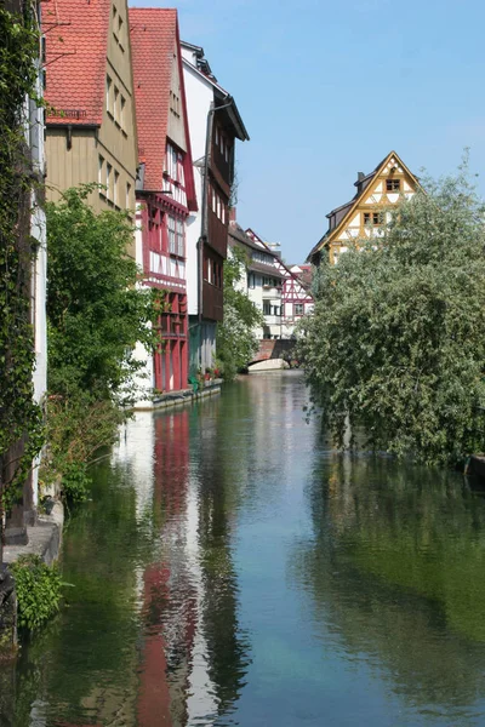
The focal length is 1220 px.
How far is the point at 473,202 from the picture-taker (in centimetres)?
2095

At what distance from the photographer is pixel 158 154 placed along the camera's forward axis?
4122 centimetres

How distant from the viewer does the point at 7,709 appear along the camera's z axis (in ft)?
26.7

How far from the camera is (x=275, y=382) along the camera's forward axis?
6606 cm

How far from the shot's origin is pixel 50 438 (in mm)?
15695

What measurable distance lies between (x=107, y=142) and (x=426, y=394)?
1656 centimetres

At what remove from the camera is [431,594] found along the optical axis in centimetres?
1186

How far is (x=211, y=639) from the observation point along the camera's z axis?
10070 millimetres

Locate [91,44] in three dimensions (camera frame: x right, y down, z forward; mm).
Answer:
(-4065, -8603, 32906)

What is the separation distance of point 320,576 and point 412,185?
48402 mm

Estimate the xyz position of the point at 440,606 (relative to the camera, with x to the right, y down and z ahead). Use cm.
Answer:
(184, 225, 1132)

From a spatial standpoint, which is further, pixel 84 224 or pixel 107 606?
pixel 84 224

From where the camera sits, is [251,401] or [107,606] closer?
[107,606]

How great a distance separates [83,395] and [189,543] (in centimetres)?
560

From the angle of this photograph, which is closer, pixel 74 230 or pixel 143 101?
pixel 74 230

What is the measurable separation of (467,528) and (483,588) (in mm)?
3662

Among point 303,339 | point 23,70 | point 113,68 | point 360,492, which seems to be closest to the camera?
point 23,70

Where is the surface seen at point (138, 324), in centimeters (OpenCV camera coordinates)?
(-185, -70, 2183)

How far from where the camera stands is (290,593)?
1180 cm

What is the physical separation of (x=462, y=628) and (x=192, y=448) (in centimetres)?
1595

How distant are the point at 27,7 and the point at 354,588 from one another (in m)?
6.22

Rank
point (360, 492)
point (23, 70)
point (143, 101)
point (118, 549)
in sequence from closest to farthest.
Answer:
point (23, 70), point (118, 549), point (360, 492), point (143, 101)

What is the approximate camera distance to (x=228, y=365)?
206 ft
